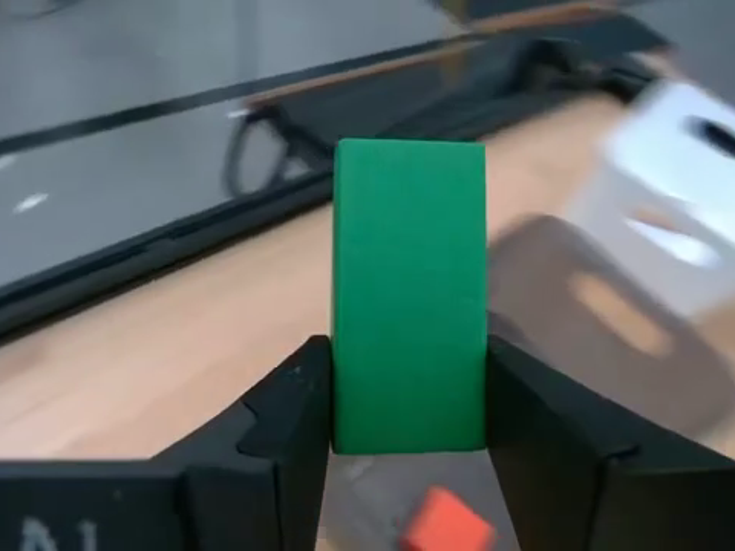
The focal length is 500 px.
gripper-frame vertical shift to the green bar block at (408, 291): 2 cm up
